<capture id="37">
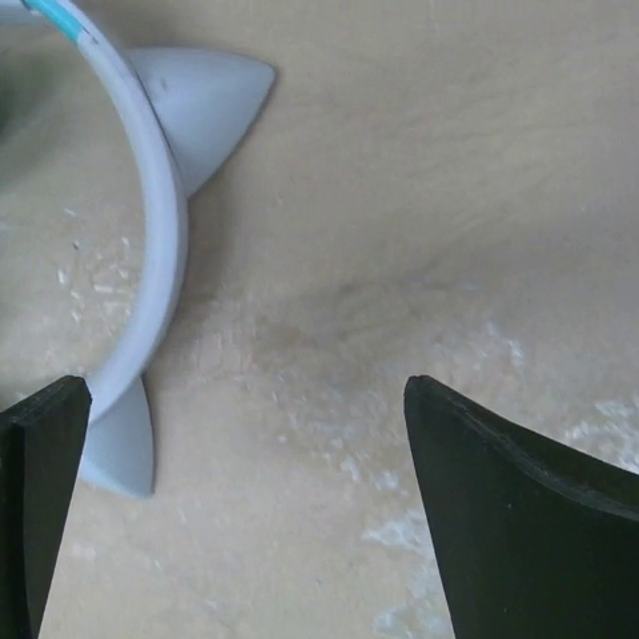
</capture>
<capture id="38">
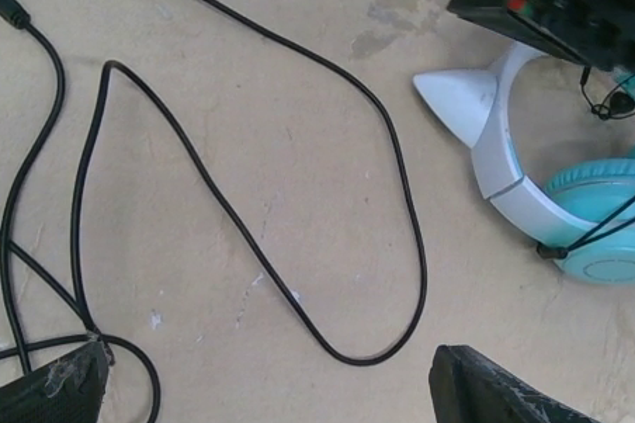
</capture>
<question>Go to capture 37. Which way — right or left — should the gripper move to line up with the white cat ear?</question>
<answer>left</answer>
